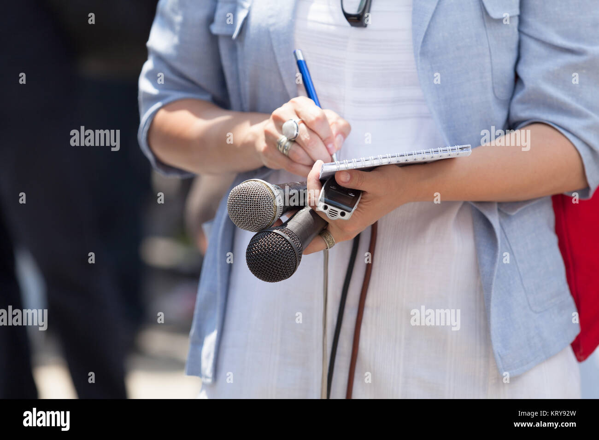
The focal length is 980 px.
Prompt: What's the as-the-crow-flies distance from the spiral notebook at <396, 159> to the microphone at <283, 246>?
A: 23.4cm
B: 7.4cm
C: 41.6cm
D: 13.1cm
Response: D: 13.1cm

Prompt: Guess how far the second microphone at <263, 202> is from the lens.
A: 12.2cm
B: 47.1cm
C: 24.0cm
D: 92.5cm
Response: D: 92.5cm

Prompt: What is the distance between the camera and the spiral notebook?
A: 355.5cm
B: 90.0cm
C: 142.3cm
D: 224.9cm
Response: B: 90.0cm

